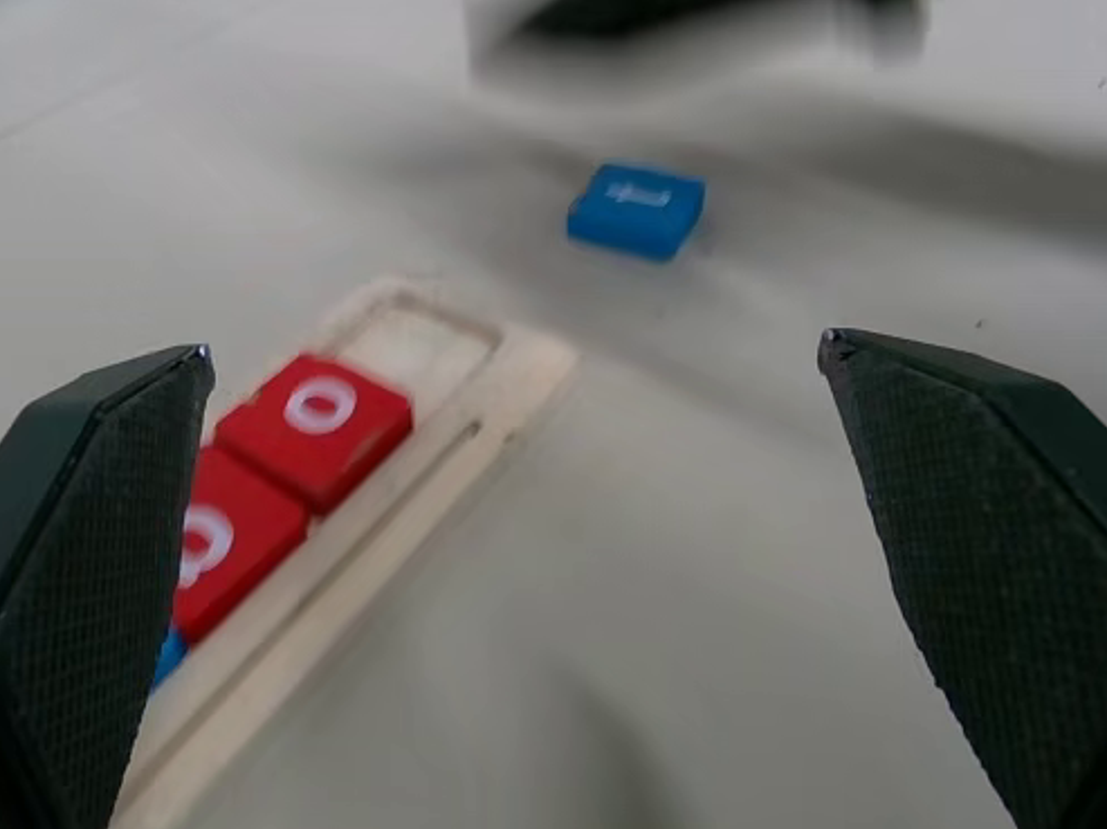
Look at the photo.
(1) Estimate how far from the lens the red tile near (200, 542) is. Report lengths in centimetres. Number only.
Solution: 15.6
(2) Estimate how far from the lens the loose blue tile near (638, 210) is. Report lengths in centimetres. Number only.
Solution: 23.2
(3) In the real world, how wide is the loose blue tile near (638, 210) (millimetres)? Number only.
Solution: 31
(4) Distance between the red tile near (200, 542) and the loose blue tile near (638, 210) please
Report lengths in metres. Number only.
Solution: 0.139
